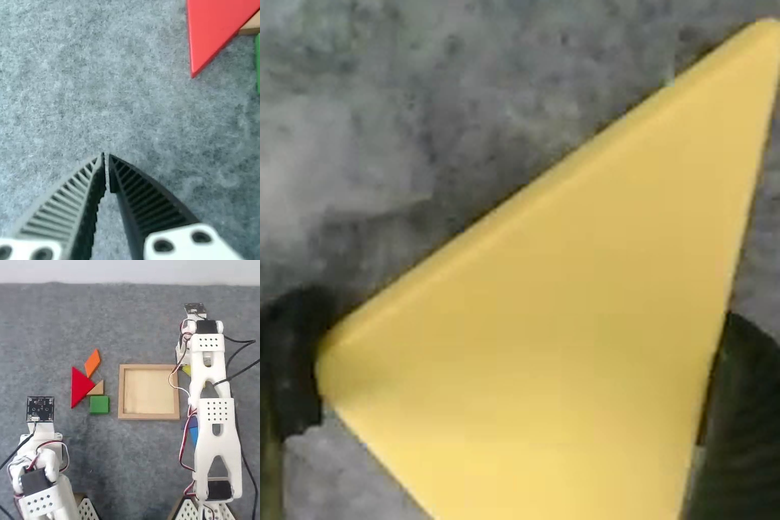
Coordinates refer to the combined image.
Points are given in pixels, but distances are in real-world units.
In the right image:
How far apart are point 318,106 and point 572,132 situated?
0.101 feet

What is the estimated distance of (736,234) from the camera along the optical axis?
10.9 cm

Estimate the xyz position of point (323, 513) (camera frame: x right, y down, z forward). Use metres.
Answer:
(-0.029, 0.037, 0.136)

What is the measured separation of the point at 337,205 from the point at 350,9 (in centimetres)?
2.5

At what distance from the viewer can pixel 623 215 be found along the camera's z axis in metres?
0.107

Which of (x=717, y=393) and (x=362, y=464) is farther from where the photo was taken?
(x=362, y=464)

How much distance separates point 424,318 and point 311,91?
30mm

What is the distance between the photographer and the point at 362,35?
0.104 metres

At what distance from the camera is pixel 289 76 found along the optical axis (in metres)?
0.105

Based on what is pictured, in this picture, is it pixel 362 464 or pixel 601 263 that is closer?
pixel 601 263

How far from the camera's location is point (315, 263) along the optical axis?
4.61 inches

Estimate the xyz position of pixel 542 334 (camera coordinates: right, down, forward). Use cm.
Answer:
(0.3, 0.9, 11.3)

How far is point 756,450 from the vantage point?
101 millimetres

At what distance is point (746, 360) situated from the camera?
11.3 centimetres

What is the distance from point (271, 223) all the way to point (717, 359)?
0.058 meters

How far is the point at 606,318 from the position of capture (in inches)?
4.43
